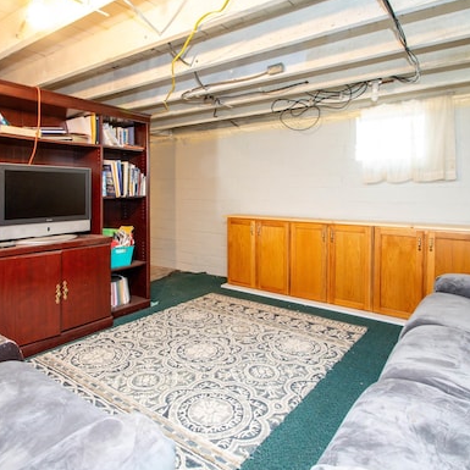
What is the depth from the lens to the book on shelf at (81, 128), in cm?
309.0
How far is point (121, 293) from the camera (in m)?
3.424
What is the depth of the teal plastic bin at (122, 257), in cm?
342.2
